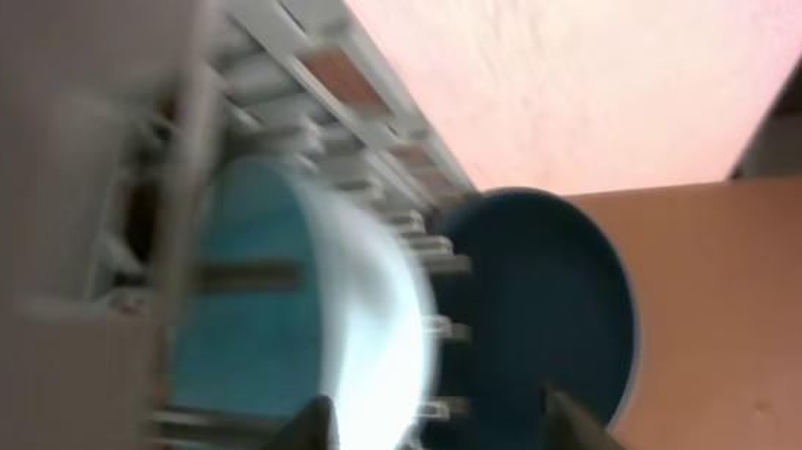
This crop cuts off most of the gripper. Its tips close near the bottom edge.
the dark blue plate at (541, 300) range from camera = 0.344 m
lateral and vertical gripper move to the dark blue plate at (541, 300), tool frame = right by 0.080 m, then down by 0.099 m
